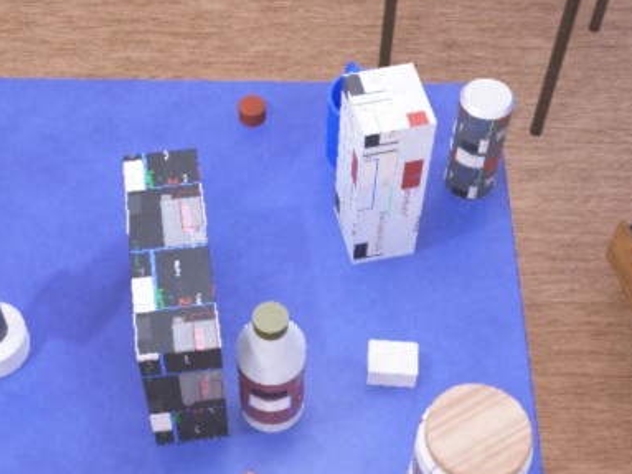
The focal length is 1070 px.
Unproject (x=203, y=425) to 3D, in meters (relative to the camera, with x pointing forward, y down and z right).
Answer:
(0.951, 0.168, -0.101)

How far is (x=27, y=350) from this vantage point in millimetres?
1017

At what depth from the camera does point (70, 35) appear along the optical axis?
8.522 feet

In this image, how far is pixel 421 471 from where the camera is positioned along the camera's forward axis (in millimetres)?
853

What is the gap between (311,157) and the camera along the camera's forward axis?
1181 mm

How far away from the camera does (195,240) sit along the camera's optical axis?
0.907 m

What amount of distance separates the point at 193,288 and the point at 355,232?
0.228 meters

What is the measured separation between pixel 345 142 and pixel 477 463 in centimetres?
34.6

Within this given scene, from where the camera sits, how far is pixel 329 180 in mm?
1162

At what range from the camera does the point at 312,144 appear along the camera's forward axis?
1192 mm

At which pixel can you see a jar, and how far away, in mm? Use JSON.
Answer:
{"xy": [467, 464], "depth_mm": 814}

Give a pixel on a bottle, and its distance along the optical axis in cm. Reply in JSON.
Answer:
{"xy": [271, 369], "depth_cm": 89.5}

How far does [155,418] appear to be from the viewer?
92.7 centimetres

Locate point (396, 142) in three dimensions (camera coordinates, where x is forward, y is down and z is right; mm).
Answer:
(957, -83, 71)
